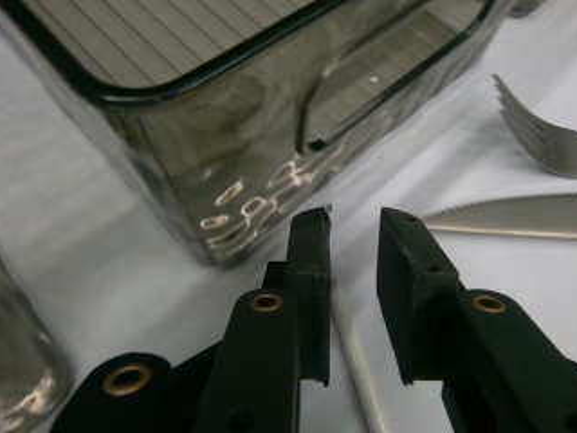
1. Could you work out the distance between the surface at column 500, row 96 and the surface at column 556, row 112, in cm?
Approx. 2.9 centimetres
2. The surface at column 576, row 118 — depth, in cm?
Approx. 15.5 centimetres
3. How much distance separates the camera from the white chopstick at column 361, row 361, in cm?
Approx. 11.6 centimetres
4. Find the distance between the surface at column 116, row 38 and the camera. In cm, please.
Approx. 16.5 centimetres
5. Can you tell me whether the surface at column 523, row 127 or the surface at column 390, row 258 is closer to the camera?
The surface at column 390, row 258
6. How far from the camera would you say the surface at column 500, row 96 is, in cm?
Approx. 14.9 centimetres
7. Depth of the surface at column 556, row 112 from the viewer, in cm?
Approx. 15.5 centimetres
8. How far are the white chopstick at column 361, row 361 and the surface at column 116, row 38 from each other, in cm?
Approx. 15.6 centimetres
